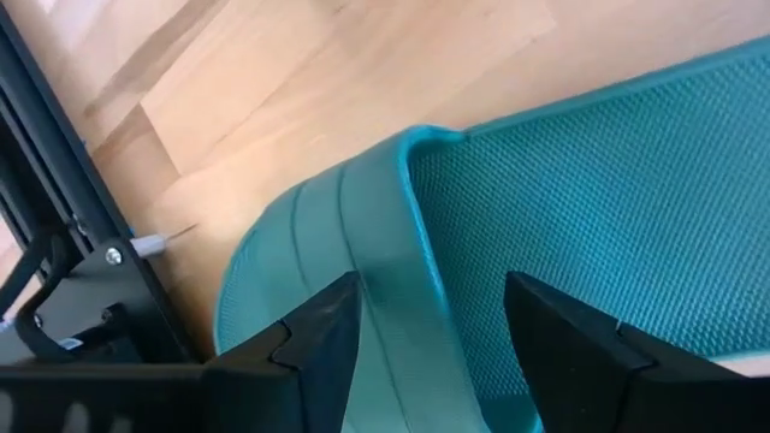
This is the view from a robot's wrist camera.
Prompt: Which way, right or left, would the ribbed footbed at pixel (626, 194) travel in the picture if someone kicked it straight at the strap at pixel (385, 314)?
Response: Left

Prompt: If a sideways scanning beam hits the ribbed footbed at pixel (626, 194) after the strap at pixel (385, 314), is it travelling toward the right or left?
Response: Right

